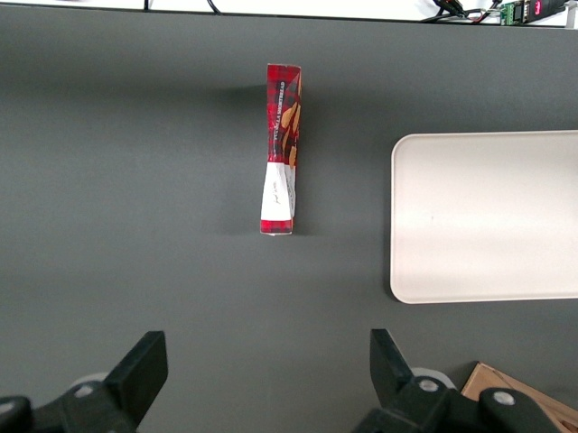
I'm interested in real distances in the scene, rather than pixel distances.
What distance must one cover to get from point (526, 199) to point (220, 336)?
53.5cm

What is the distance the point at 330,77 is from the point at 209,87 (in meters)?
0.183

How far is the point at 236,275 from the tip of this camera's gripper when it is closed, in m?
0.409

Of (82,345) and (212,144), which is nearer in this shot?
(212,144)

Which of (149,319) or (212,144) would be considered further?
(149,319)

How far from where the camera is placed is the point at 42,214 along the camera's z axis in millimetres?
551

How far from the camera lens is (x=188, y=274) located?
564 mm

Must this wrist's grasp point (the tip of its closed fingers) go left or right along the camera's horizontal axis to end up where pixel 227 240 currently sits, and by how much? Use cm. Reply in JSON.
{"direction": "left", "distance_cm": 9.0}

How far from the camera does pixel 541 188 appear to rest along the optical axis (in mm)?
543

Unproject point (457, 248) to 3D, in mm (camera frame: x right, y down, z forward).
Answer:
(264, 43, 555)

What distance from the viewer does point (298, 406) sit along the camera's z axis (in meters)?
0.592

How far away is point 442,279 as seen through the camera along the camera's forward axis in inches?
22.08

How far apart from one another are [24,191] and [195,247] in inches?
11.03

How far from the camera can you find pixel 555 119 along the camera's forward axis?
1.746ft

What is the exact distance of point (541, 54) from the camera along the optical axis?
0.522m

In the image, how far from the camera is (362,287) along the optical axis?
56.6cm

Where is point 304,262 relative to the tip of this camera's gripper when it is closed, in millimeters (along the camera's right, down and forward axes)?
(33, 14, 398)

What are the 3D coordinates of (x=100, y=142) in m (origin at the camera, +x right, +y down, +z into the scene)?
(-0.294, -0.121, 0.537)

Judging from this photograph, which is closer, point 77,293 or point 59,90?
point 59,90

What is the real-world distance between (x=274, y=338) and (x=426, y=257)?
0.280 metres

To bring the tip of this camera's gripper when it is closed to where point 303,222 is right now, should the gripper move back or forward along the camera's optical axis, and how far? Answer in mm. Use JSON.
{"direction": "forward", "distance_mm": 390}

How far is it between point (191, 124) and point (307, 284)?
310 mm

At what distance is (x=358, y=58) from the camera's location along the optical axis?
1.715 feet

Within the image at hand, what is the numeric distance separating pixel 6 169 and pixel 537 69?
826mm

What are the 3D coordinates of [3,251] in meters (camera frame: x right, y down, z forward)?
(-0.462, 0.048, 0.558)
